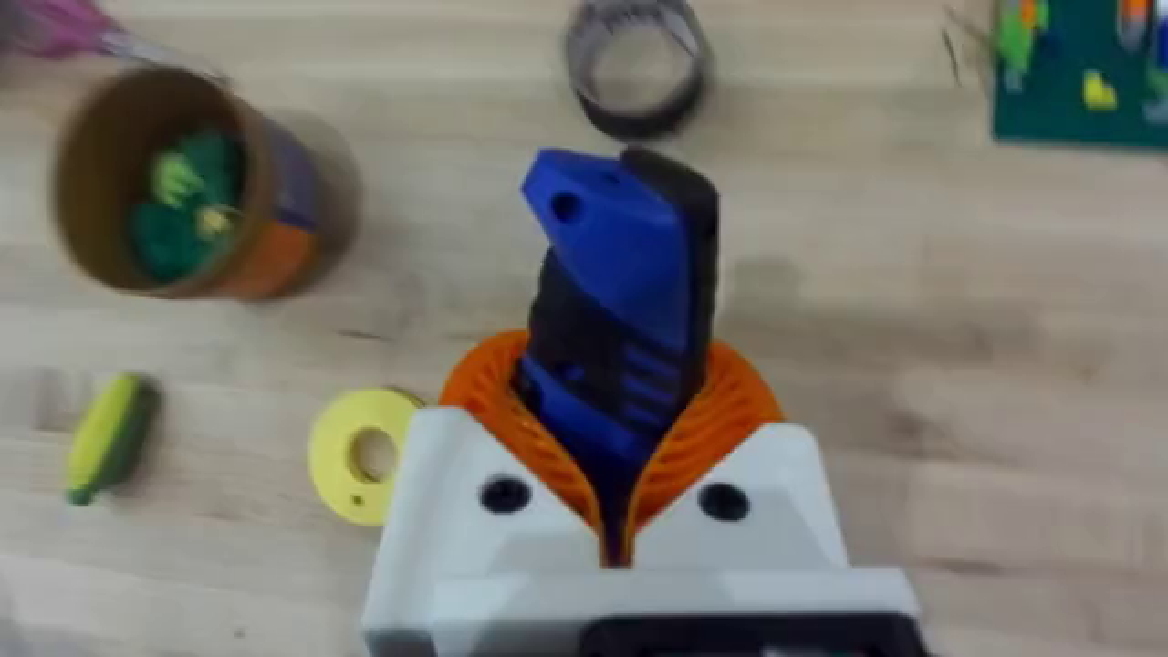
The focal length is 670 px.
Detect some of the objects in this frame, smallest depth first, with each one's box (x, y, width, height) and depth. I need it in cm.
- yellow and green toy: [1082, 69, 37, 42], 41.7 cm
- green board: [993, 0, 175, 150], 42.2 cm
- brown cylindrical container: [53, 69, 266, 230], 42.4 cm
- green plastic object: [130, 131, 113, 154], 43.5 cm
- yellow and green toy: [153, 151, 53, 57], 44.0 cm
- yellow ring: [308, 389, 114, 137], 44.8 cm
- yellow and green toy: [68, 374, 91, 132], 46.2 cm

